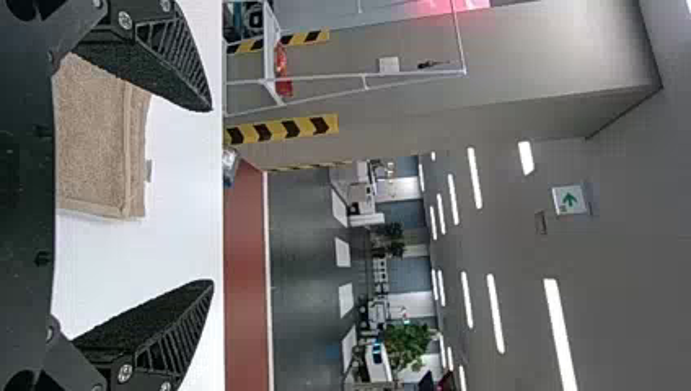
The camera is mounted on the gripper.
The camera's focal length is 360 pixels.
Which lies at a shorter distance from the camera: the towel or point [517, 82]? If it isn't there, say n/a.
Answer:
The towel.
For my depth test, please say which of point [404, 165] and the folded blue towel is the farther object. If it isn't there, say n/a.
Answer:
n/a
